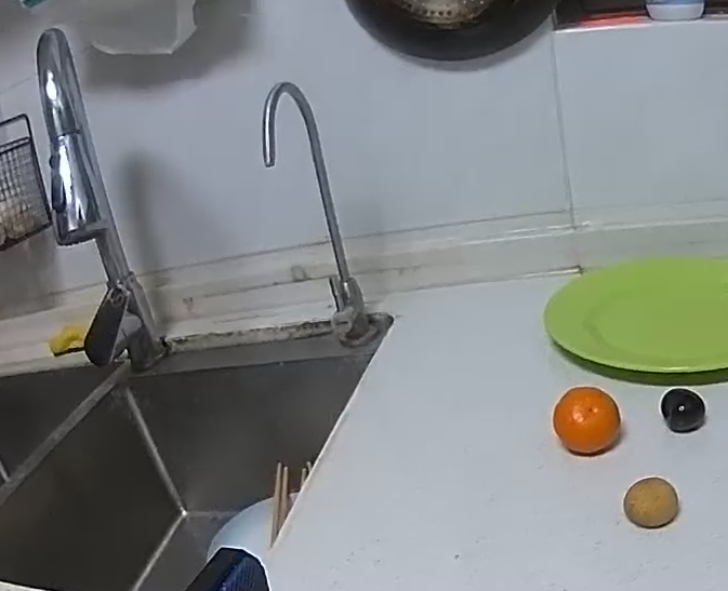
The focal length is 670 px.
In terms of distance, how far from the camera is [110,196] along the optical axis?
2.622 ft

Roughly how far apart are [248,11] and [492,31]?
0.865 ft

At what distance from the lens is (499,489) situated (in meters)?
0.37

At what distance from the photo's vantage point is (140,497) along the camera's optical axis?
2.374 feet

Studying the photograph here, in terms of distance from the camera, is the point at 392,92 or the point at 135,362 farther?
the point at 135,362

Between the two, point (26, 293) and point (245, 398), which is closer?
point (245, 398)

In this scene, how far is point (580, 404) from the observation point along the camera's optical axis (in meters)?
0.37

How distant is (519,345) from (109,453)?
468mm

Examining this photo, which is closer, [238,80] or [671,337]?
[671,337]

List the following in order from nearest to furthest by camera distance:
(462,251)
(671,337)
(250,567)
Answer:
(250,567)
(671,337)
(462,251)

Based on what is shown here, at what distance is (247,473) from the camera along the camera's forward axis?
73.0 cm

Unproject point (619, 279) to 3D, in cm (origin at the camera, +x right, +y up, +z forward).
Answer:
(22.9, 1.7, 57.0)

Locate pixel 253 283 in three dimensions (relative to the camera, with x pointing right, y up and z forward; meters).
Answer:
(-0.130, 0.015, 0.772)

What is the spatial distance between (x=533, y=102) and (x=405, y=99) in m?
0.13

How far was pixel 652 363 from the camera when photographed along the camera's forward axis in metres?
0.42

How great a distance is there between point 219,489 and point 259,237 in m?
0.29

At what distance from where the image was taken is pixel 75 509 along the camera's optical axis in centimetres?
63.0

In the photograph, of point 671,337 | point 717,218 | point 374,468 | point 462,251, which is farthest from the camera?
point 462,251

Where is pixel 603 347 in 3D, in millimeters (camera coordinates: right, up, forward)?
(176, -38, 467)

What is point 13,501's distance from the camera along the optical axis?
558mm

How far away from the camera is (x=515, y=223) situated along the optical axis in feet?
2.19

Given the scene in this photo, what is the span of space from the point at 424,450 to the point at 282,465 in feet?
1.06

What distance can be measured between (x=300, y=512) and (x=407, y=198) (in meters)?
0.39
